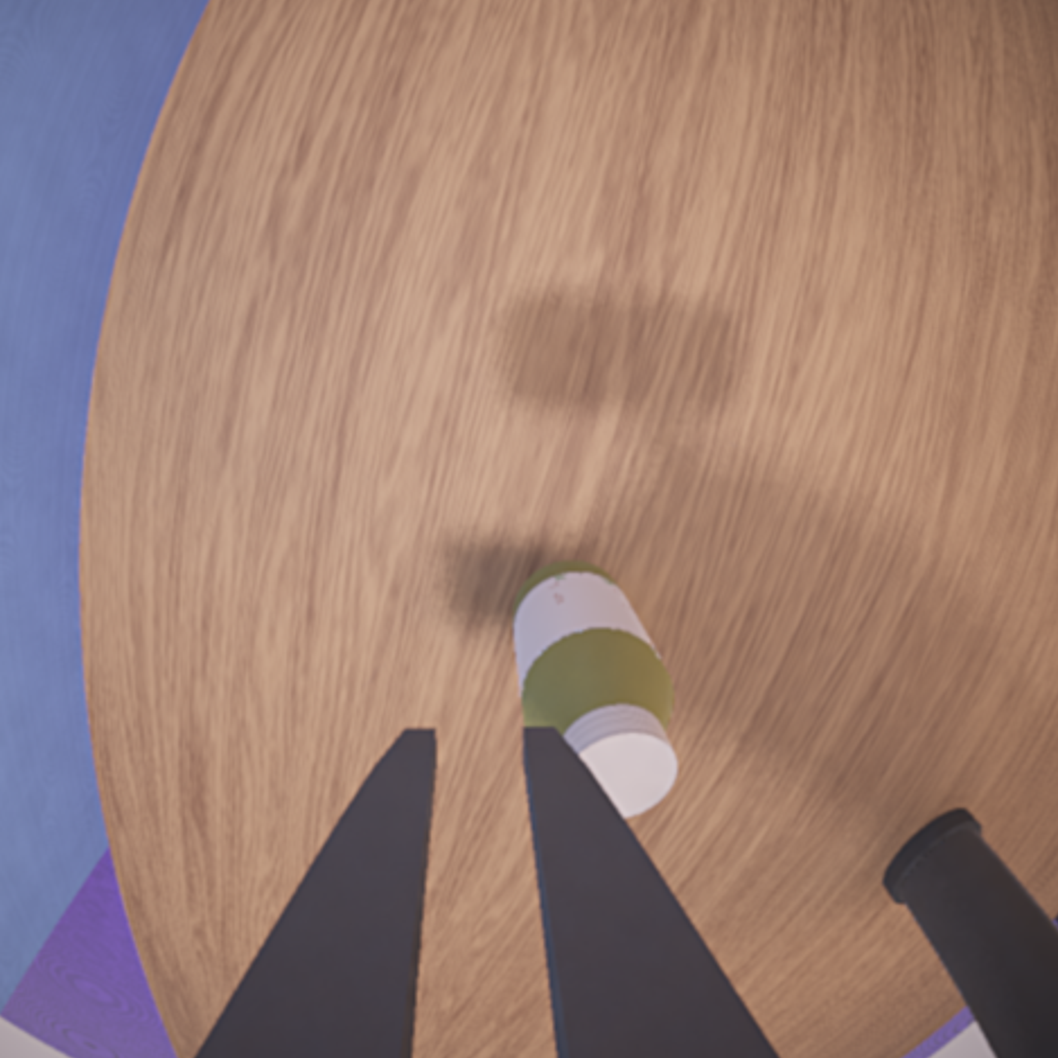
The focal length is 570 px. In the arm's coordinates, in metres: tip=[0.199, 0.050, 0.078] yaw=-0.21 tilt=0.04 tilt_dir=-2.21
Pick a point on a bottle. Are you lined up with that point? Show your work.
Bottle: at (596, 680)
Spot straight below the gripper: (483, 545)
Offset right in the picture: about 0.032 m
Offset up in the picture: about -0.013 m
Picture right, in the arm's axes = (cos(yaw), sin(yaw)) = (cos(-0.21), sin(-0.21)) = (0.978, -0.208)
Picture up, in the arm's axes = (-sin(yaw), cos(yaw)) = (0.208, 0.978)
Move = offset right * picture right + offset up * picture up = 0.032 * (0.978, -0.208) + (-0.013) * (0.208, 0.978) = (0.029, -0.019) m
Goal = tip + move = (0.199, 0.050) + (0.029, -0.019) = (0.228, 0.031) m
Distance to move = sqrt(0.029^2 + (-0.019)^2) = 0.035 m
Lined up (within 0.02 m)? 0.035 >= 0.02, so no
